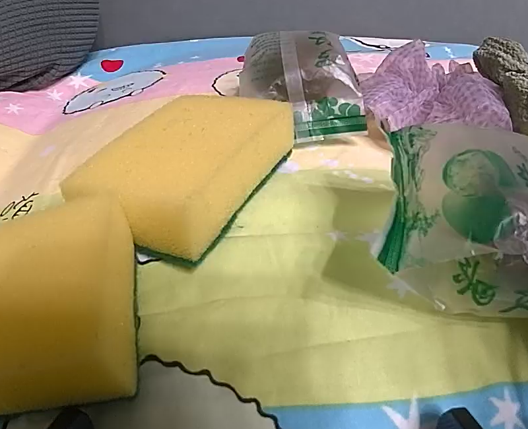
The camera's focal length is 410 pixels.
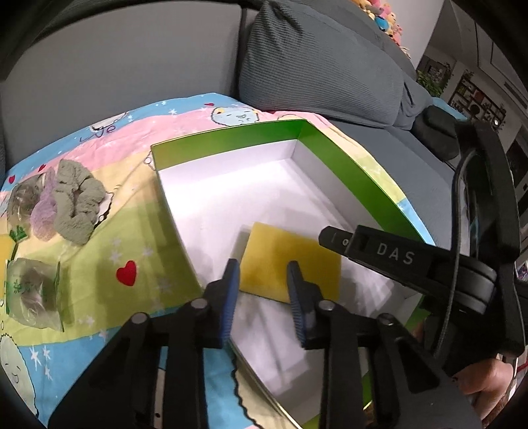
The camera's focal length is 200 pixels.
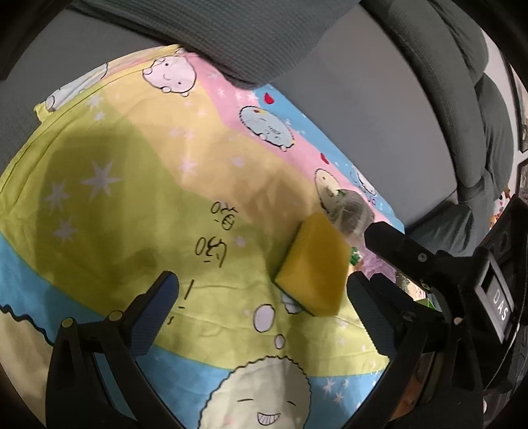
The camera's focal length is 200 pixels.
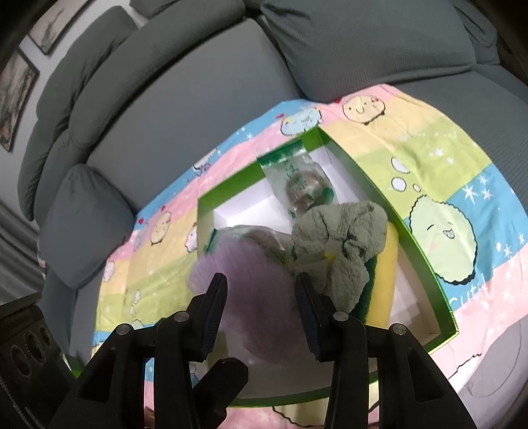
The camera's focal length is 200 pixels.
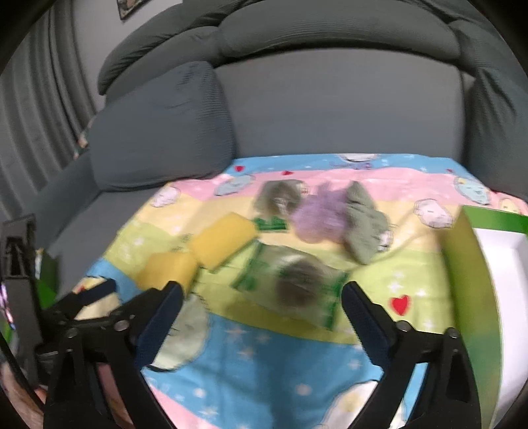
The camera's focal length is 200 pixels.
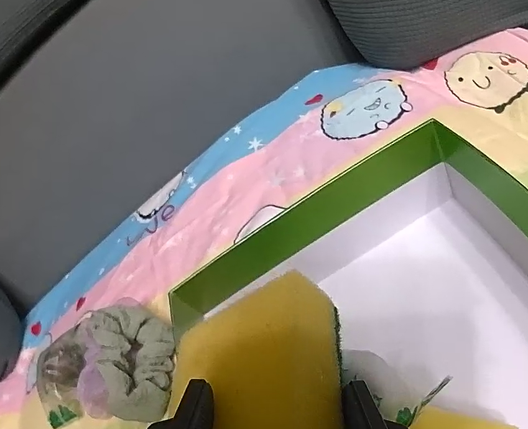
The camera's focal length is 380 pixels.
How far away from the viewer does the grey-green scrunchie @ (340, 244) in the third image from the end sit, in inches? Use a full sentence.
From the lens, the grey-green scrunchie @ (340, 244) in the third image from the end is about 5.4 in away.
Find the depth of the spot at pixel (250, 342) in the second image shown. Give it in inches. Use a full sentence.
The distance from the camera to the spot at pixel (250, 342) in the second image shown is 5.6 in.
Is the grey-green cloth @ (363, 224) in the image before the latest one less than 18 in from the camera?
Yes
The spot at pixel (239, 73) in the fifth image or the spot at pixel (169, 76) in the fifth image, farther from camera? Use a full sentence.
Of the spot at pixel (239, 73) in the fifth image and the spot at pixel (169, 76) in the fifth image, the more distant from the viewpoint is the spot at pixel (239, 73) in the fifth image.
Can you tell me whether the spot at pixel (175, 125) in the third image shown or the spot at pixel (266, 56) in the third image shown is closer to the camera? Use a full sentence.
Weighing the spot at pixel (175, 125) in the third image shown against the spot at pixel (266, 56) in the third image shown for camera distance, the nearer is the spot at pixel (175, 125) in the third image shown.
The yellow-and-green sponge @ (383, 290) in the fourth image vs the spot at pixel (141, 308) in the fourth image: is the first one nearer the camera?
Yes
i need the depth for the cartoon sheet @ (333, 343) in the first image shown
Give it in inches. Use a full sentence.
The cartoon sheet @ (333, 343) in the first image shown sits 4.7 in from the camera.
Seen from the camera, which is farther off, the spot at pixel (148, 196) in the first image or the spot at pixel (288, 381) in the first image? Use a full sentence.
Seen from the camera, of the spot at pixel (148, 196) in the first image and the spot at pixel (288, 381) in the first image the further one is the spot at pixel (148, 196) in the first image.
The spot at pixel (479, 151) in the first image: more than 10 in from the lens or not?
No
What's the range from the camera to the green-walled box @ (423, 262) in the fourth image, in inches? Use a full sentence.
The camera is separated from the green-walled box @ (423, 262) in the fourth image by 4.3 in.
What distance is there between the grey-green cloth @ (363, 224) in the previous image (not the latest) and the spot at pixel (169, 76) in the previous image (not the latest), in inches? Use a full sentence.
A straight line from the grey-green cloth @ (363, 224) in the previous image (not the latest) to the spot at pixel (169, 76) in the previous image (not the latest) would be 21.7 in long.
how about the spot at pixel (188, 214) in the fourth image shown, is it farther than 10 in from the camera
Yes
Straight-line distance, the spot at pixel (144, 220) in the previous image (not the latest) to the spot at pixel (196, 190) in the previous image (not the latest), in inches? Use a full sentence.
The distance from the spot at pixel (144, 220) in the previous image (not the latest) to the spot at pixel (196, 190) in the previous image (not the latest) is 6.0 in.
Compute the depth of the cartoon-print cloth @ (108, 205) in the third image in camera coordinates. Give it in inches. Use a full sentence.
The estimated depth of the cartoon-print cloth @ (108, 205) in the third image from the camera is 3.8 in.
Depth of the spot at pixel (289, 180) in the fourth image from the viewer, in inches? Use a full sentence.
The spot at pixel (289, 180) in the fourth image lies at roughly 9.1 in from the camera.
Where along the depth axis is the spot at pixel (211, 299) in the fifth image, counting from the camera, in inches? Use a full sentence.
From where the picture was taken, the spot at pixel (211, 299) in the fifth image is about 9.5 in away.
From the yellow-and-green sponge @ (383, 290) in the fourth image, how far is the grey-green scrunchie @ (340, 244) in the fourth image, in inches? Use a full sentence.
The distance separating the yellow-and-green sponge @ (383, 290) in the fourth image and the grey-green scrunchie @ (340, 244) in the fourth image is roughly 1.9 in.
